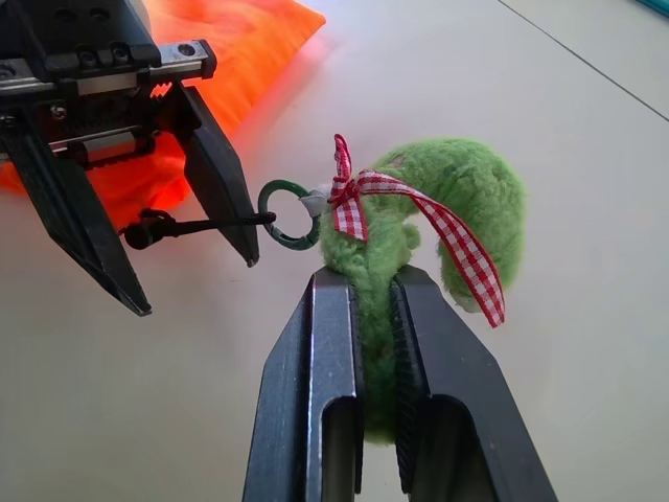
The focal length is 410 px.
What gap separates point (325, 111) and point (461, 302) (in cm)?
18.0

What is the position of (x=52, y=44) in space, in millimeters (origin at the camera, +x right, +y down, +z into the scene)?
(-79, -59, 116)

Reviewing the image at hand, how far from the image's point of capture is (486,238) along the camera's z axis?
0.335 feet

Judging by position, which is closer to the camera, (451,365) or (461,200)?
(451,365)

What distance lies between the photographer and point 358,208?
9.5 centimetres

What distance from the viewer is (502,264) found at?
10.3 cm

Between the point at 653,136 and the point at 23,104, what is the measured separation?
12.57 inches

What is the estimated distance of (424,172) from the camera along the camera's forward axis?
0.344 feet

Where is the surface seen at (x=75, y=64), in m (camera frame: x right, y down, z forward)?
(-0.074, -0.054, 0.119)

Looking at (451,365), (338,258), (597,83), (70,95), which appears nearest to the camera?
(451,365)

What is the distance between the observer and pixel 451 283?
10.4 cm

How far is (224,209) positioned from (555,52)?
10.74 inches

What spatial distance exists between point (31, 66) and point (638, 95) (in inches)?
13.04

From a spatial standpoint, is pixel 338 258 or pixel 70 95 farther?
pixel 70 95

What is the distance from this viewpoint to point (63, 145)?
0.450 feet

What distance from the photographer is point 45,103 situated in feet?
0.41

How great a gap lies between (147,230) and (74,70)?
0.177 feet

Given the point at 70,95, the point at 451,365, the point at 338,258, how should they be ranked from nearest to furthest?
the point at 451,365, the point at 338,258, the point at 70,95

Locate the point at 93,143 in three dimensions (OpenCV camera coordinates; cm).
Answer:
(-8.3, -3.8, 14.3)

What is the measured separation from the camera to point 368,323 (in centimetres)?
7.8

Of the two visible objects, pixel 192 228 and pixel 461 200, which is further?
pixel 192 228

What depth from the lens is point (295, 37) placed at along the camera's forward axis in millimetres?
257

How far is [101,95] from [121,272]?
60 millimetres
